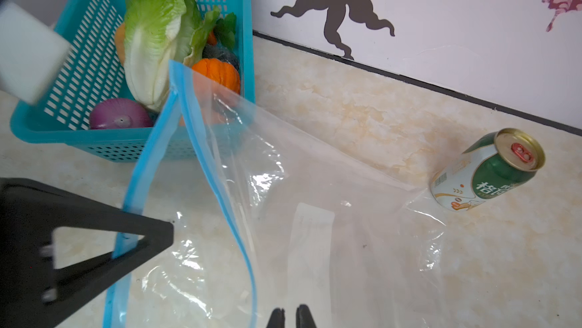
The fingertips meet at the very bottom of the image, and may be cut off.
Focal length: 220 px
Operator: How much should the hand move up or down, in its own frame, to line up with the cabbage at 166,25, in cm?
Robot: Go 13.9cm up.
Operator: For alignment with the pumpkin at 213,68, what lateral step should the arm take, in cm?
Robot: Just about 10.5cm to the left.
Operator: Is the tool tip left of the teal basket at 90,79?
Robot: No.
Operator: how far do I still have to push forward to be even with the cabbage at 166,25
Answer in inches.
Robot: About 12.8in along the axis.
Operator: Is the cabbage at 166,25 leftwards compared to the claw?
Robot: Yes.
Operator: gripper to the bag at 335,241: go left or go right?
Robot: The bag at 335,241? right.
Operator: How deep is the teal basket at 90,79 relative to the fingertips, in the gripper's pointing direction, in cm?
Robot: Something like 30.3cm.
